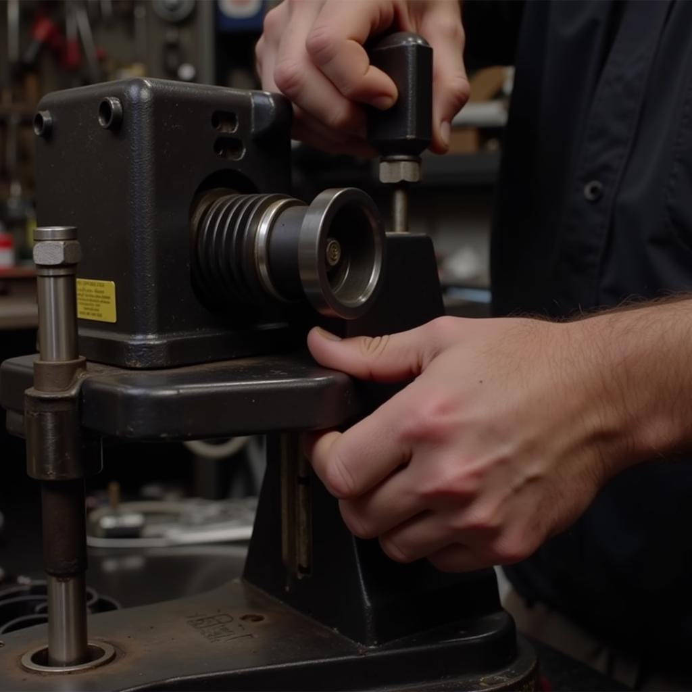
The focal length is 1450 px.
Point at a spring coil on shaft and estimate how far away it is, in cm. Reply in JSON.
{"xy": [288, 250], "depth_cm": 54.6}
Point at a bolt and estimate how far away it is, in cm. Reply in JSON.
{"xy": [57, 253], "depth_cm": 52.6}
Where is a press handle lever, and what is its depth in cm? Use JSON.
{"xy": [402, 117], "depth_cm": 62.0}
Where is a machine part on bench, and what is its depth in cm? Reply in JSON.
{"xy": [59, 444], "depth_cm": 53.6}
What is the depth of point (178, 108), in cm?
55.6
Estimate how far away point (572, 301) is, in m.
0.74
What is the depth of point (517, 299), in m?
0.80
